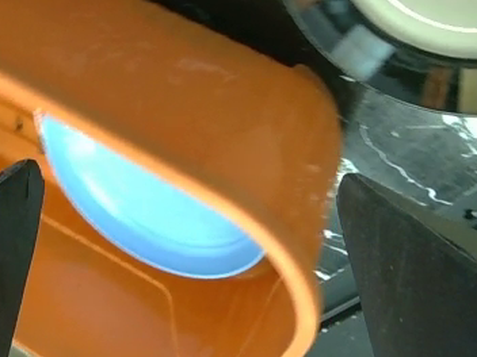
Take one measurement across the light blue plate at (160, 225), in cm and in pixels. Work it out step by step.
Actual size ≈ 18.4 cm
Edges: (46, 157), (240, 272)
Size in the image = √((240 − 46)² + (272 − 157)²) = 226 px
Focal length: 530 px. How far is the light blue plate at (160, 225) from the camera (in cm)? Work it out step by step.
Depth = focal length × actual size ÷ size in the image = 530 × 18.4 ÷ 226 = 43.2 cm
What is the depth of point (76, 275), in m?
0.475
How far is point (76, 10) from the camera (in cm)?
32.2
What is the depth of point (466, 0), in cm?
29.9
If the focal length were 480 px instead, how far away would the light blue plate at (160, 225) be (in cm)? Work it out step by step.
Depth = focal length × actual size ÷ size in the image = 480 × 18.4 ÷ 226 = 39.1 cm
